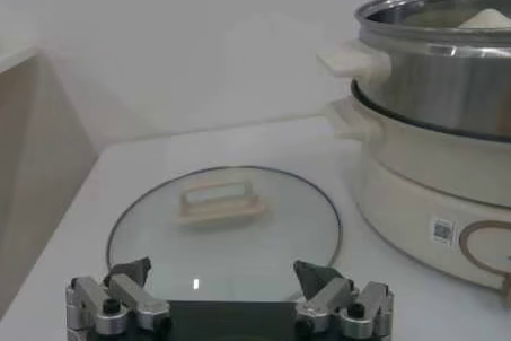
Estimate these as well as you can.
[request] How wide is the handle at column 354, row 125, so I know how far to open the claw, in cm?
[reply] 3.4 cm.
